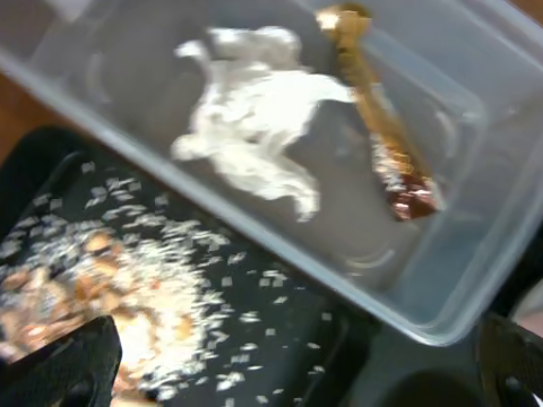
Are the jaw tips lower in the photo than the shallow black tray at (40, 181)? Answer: yes
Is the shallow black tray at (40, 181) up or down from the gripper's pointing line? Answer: down
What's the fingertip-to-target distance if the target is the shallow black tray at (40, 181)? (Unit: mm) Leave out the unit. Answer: 260
